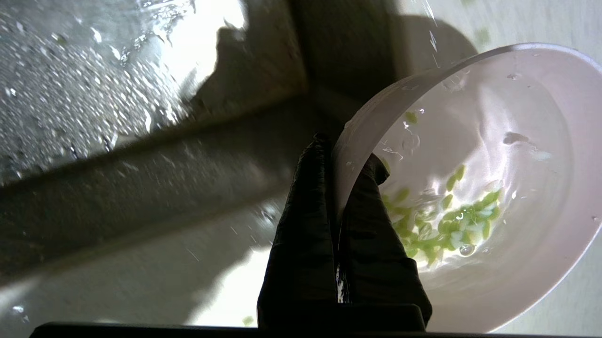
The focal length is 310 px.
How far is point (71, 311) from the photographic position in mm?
187

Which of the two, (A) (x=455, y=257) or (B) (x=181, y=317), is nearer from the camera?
(A) (x=455, y=257)

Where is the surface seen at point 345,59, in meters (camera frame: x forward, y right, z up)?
(0.201, 0.029, 0.076)

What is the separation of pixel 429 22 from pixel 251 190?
0.144m

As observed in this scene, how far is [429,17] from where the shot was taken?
0.175 m

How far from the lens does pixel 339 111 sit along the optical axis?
21.0cm

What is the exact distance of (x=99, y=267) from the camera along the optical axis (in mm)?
183

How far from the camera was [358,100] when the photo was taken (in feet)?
0.681

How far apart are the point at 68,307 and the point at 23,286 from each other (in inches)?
1.05

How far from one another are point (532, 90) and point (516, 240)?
0.079 meters

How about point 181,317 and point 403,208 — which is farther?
point 181,317

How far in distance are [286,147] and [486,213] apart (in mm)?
121

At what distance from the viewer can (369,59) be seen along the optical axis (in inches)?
7.54

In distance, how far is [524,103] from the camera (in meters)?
0.142

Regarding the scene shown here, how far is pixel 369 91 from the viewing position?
0.201 metres

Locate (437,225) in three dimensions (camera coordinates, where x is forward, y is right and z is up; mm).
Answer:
(162, 71, -26)

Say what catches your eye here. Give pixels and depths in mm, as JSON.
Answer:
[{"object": "bowl", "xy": [494, 140], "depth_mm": 154}]
